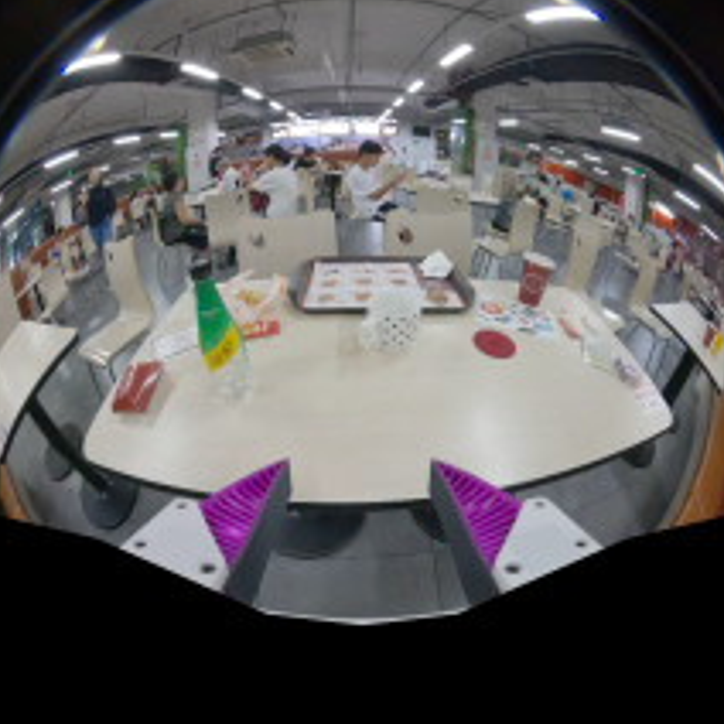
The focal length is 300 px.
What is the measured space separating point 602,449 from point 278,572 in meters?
0.934

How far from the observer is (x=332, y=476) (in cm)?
34.0

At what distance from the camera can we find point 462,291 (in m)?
0.671

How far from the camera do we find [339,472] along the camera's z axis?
0.344m

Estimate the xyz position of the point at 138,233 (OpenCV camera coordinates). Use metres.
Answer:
(-5.009, -2.807, 4.728)

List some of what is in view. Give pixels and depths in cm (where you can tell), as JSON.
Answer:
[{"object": "green-labelled bottle", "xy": [216, 329], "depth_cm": 35.0}, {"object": "red cup", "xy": [534, 281], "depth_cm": 62.1}, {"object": "clear glass", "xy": [394, 312]}, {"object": "red disc", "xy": [496, 343], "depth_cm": 54.4}, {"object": "white counter", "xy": [356, 401], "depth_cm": 43.5}, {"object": "tray", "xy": [350, 288], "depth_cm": 69.4}]

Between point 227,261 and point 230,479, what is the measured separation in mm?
3006

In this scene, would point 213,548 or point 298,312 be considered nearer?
point 213,548

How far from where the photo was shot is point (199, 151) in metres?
4.800

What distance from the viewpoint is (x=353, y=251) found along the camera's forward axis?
304.3cm

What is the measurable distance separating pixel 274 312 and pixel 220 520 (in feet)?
1.894

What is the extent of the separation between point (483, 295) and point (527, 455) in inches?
18.43

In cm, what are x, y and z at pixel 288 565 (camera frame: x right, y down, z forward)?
(-23.6, 65.5, 77.1)

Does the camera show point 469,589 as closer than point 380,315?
Yes

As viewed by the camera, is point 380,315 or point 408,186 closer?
point 380,315

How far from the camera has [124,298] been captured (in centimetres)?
117.1

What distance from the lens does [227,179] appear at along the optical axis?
10.986 ft

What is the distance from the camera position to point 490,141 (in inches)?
190.34
